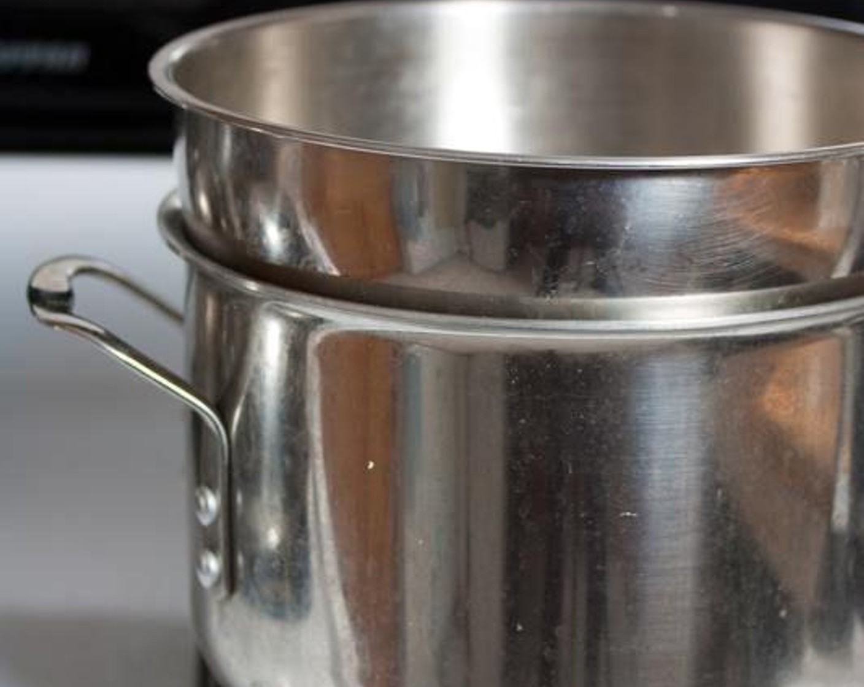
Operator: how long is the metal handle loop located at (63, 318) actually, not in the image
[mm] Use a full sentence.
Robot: Based on the photo, the length of the metal handle loop located at (63, 318) is estimated at 100 millimetres.
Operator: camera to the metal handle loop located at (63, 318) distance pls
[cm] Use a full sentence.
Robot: Seen from the camera, the metal handle loop located at (63, 318) lies at a depth of 72.5 centimetres.
